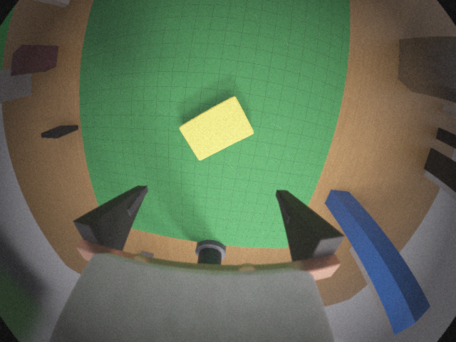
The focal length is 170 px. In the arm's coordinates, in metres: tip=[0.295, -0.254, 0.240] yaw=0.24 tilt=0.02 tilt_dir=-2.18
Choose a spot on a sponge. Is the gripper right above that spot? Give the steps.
Sponge: pixel (216, 128)
Where the gripper would land: (223, 127)
Gap right in the picture ≈ -0.012 m
Gap up in the picture ≈ -0.001 m
Picture right, in the arm's axes = (cos(yaw), sin(yaw)) = (cos(0.24), sin(0.24)) = (0.971, 0.238)
Picture up, in the arm's axes = (-sin(yaw), cos(yaw)) = (-0.238, 0.971)
Move = gap right · picture right + gap up · picture up = -0.012 · (0.971, 0.238) + (-0.001) · (-0.238, 0.971) = (-0.011, -0.004) m
New position = tip + move = (0.295, -0.254) + (-0.011, -0.004) = (0.284, -0.258) m
Distance to move = √((-0.011)² + (-0.004)²) = 0.012 m
Lined up (within 0.02 m)? 0.012 < 0.02, so yes
